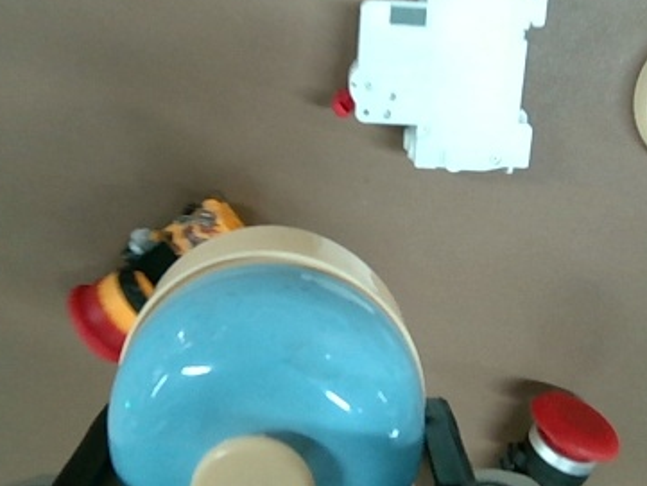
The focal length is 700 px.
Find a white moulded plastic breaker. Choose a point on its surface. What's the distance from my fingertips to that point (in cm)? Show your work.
Where the fingertips would meet: pixel (275, 429), depth ≈ 16.4 cm
White moulded plastic breaker: pixel (438, 70), depth ≈ 25.2 cm
Ahead = object depth - fingertip depth = 25.2 - 16.4 = 8.8 cm
Right of the fingertips ≈ 5.3 cm
Down from the fingertips ≈ -9.8 cm
Distance = sqrt(ahead^2 + right^2 + down^2) = sqrt(8.8^2 + 5.3^2 + (-9.8)^2) = 14.2 cm
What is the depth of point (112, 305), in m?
0.282
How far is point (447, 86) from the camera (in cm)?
25.4
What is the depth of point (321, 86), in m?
0.289
